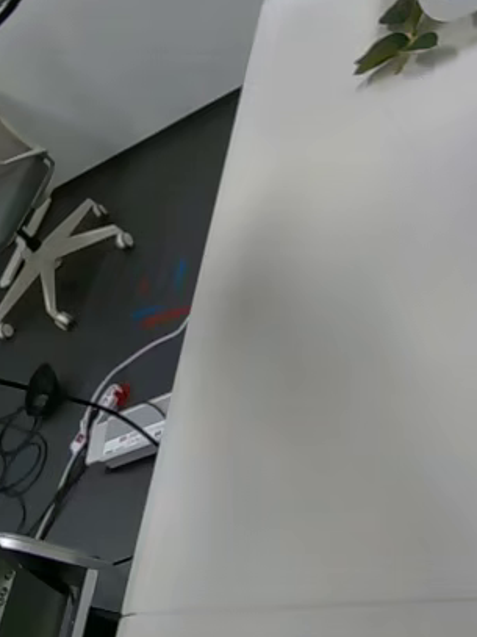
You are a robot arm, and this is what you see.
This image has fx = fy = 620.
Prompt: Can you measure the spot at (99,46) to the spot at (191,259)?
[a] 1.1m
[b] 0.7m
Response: a

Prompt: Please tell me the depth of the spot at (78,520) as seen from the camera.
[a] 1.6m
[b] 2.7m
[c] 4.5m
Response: a

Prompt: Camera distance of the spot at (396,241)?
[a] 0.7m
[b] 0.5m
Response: b

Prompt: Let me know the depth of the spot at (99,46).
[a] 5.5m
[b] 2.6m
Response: b

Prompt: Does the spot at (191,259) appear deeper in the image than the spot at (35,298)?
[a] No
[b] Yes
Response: a

